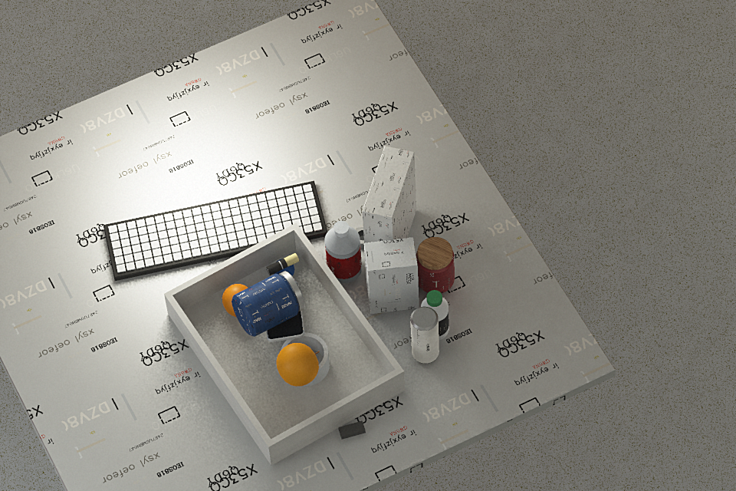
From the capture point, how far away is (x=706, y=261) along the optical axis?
19.530 feet

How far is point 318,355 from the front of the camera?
508.9 cm

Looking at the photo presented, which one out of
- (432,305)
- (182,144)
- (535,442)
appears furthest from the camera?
(535,442)

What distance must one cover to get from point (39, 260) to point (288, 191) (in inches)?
20.37

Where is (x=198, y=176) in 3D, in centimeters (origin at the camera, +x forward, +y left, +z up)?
(532.6, 34.5, 13.9)

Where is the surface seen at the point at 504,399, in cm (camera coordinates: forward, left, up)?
(502.7, -26.3, -29.5)

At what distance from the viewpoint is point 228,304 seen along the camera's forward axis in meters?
5.100

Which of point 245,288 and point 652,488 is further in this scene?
point 652,488

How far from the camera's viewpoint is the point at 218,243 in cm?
522.2

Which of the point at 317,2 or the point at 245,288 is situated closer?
the point at 245,288

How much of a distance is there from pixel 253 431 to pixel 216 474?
0.107 metres

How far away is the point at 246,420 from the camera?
16.312ft

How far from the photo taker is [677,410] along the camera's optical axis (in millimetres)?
5751

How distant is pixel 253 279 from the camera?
5.187 m

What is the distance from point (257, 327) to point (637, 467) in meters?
1.088

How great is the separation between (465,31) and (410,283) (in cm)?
140.3

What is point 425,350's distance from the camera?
5.027m

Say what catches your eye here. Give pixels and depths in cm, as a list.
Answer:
- battery (282, 264): 513.4 cm
